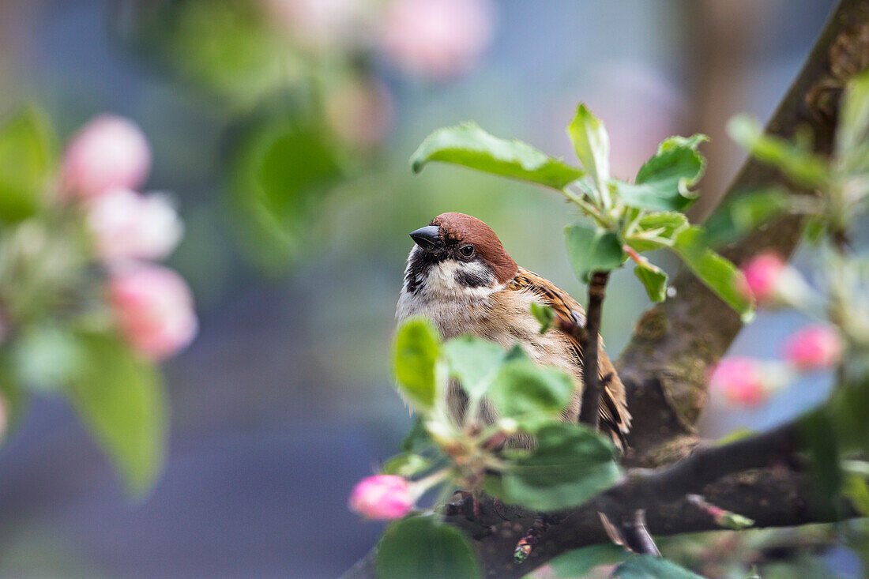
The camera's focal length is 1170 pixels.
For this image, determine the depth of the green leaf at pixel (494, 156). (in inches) 13.7 inches
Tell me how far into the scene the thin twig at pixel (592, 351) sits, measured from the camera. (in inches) 14.4 inches
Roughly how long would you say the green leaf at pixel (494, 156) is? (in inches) 2.0 inches
